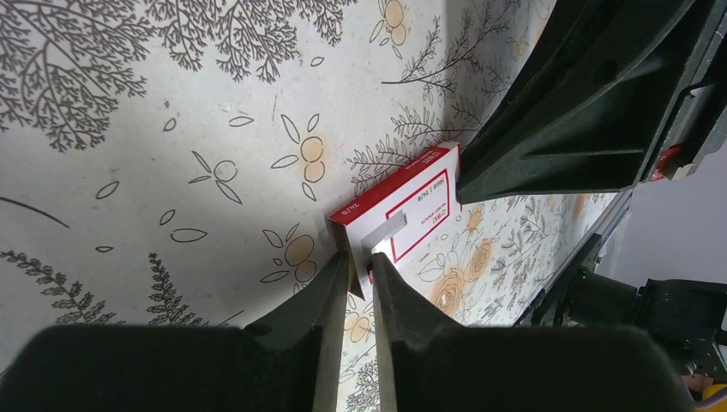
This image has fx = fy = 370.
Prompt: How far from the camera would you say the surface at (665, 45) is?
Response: About 13.0 centimetres.

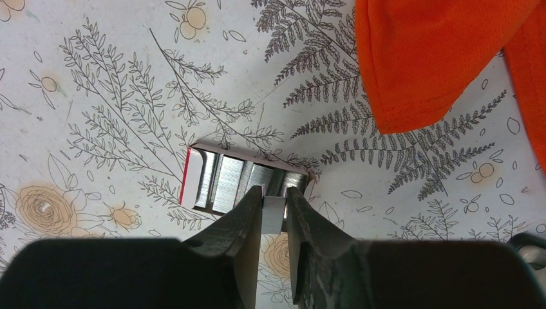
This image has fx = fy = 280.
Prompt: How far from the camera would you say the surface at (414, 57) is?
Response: About 12.6 centimetres.

